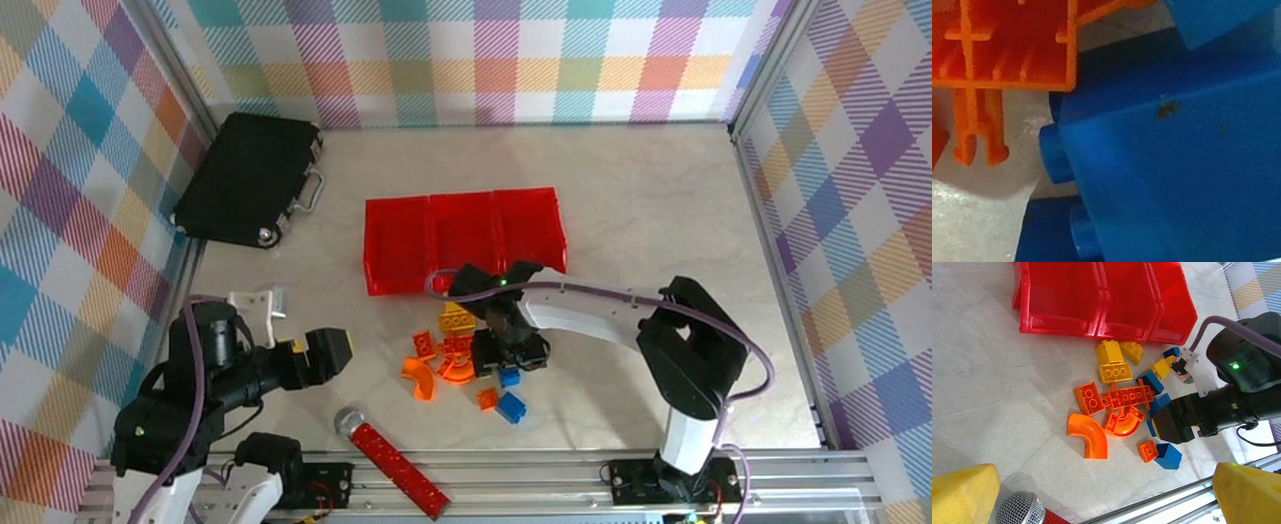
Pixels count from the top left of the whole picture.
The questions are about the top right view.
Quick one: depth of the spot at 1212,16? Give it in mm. Roughly 65 millimetres.
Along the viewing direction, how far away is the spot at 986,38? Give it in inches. Roughly 2.9 inches.
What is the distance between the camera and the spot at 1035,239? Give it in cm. Roughly 10.0 centimetres.
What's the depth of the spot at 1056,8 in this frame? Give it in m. Roughly 0.077 metres.
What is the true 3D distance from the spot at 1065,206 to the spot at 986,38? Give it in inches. Roughly 1.8 inches.
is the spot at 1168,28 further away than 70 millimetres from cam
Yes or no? Yes.
